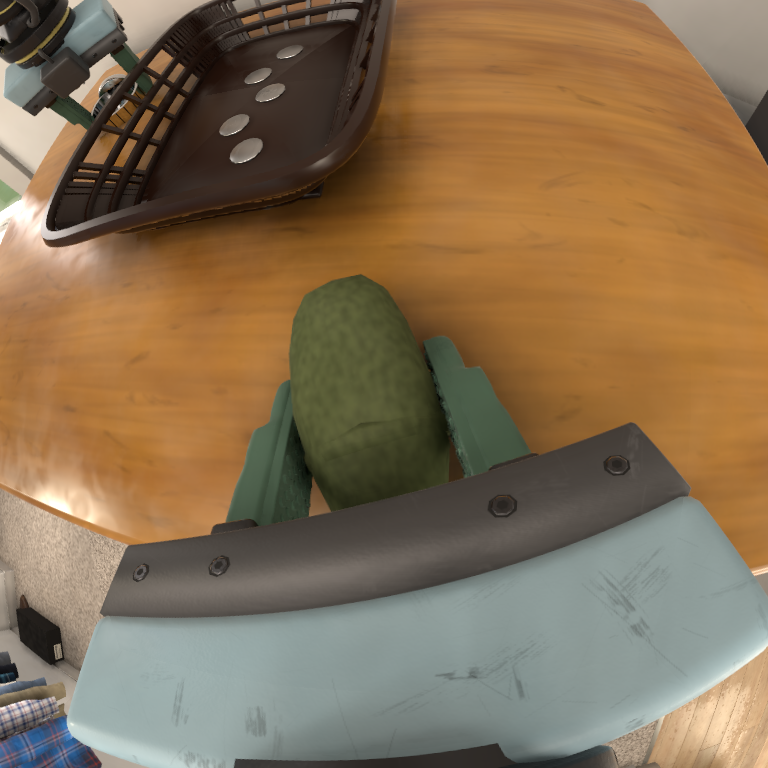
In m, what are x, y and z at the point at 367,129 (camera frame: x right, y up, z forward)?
(-0.007, 0.105, 0.137)

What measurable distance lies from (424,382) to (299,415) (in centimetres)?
3.9

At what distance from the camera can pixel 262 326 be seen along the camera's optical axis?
0.182 metres

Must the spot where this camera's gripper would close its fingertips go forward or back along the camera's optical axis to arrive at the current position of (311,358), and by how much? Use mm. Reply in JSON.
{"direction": "back", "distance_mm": 37}

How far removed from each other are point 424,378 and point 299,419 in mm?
39

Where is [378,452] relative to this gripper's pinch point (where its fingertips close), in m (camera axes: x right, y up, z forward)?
(0.005, -0.020, -0.049)

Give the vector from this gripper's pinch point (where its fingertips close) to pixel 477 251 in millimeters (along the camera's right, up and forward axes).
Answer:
(50, 61, 22)

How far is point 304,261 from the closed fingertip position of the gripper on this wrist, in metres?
0.077

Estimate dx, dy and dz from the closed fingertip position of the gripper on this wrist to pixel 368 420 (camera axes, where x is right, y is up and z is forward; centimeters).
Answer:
(0.2, -1.1, -4.7)

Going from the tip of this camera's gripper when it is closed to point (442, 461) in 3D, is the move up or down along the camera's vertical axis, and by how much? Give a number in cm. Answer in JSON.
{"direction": "down", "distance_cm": 2.4}

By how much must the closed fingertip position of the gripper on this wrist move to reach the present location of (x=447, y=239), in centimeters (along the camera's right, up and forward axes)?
(3.7, 6.8, 2.5)

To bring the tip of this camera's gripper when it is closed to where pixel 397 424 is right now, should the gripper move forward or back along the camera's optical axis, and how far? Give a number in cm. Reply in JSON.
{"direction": "back", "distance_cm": 4.9}

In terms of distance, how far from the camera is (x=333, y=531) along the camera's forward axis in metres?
0.063

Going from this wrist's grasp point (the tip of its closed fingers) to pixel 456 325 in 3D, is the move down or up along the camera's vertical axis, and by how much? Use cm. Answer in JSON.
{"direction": "up", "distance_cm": 2.4}

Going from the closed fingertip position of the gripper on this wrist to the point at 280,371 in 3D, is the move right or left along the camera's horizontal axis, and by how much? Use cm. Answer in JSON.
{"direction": "left", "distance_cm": 4.1}

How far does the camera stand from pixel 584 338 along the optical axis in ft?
0.514

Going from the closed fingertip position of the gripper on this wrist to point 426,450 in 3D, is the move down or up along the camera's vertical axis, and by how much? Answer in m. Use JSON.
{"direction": "down", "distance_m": 0.020}

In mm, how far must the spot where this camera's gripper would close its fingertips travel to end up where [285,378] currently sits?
44

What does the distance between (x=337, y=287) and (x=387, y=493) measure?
2.66 inches

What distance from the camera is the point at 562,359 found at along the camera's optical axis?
15.6cm
